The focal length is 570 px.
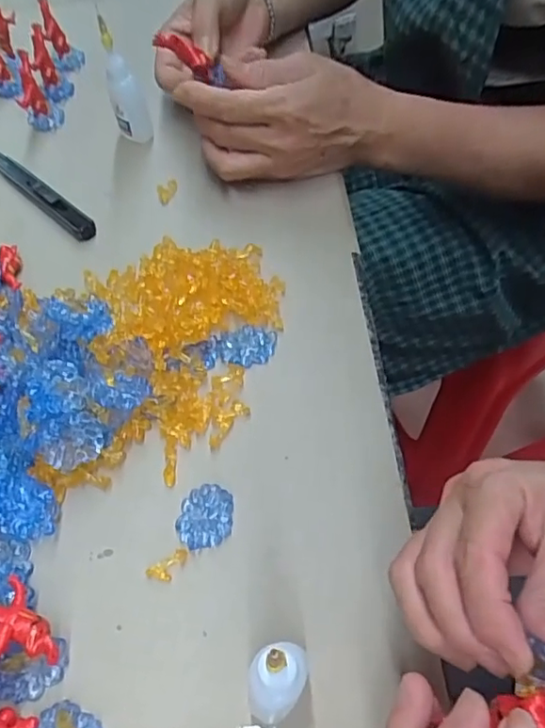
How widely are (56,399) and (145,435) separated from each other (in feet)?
0.189

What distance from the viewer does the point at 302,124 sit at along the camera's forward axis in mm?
435

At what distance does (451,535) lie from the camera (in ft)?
0.745

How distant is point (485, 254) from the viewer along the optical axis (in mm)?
561

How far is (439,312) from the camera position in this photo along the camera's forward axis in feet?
1.925

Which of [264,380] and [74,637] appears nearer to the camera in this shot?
[74,637]

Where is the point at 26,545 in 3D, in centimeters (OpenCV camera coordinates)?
(-13.9, 10.3, 30.7)

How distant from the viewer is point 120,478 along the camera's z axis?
1.091ft

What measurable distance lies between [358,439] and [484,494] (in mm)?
127

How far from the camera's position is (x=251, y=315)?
1.308 ft

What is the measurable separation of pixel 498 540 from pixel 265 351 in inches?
8.29

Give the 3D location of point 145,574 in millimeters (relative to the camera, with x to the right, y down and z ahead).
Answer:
(-69, 115, 296)

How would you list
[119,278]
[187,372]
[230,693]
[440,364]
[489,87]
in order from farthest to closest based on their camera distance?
[440,364]
[489,87]
[119,278]
[187,372]
[230,693]

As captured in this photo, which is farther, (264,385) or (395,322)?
(395,322)

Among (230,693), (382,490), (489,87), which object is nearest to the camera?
(230,693)

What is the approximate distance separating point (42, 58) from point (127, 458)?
1.301 feet

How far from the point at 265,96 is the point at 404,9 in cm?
18.9

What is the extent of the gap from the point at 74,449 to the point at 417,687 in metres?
0.217

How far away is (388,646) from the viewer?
269 millimetres

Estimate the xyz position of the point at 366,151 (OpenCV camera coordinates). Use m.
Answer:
(0.071, -0.160, 0.469)

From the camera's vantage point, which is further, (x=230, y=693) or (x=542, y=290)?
(x=542, y=290)

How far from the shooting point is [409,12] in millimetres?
522

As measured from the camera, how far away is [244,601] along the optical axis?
0.934ft
